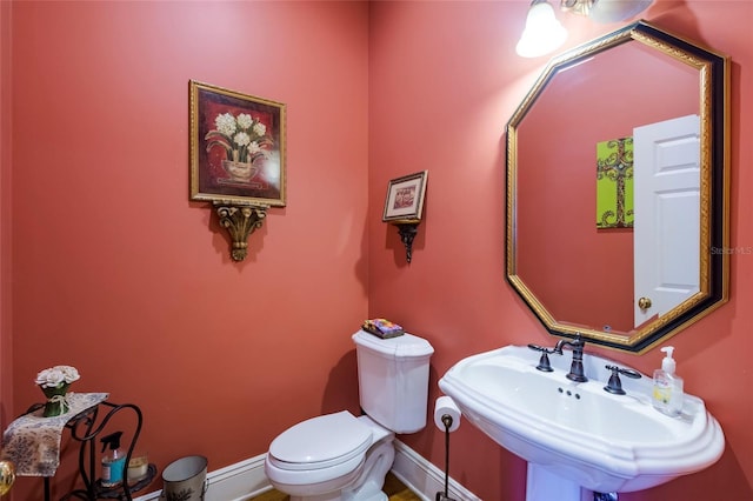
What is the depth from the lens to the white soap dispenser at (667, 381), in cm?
85.7
